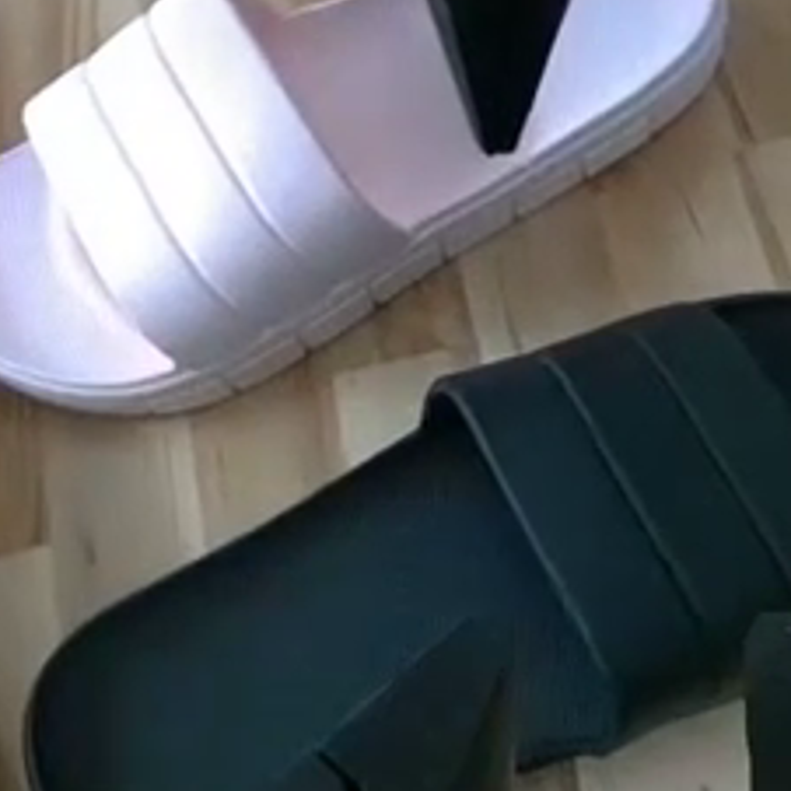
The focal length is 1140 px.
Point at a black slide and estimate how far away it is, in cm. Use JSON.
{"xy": [750, 456], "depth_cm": 25.9}
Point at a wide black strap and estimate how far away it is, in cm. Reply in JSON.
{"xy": [656, 463], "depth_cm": 25.6}
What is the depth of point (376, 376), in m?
0.335
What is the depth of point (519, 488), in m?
0.250
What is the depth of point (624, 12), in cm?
33.5
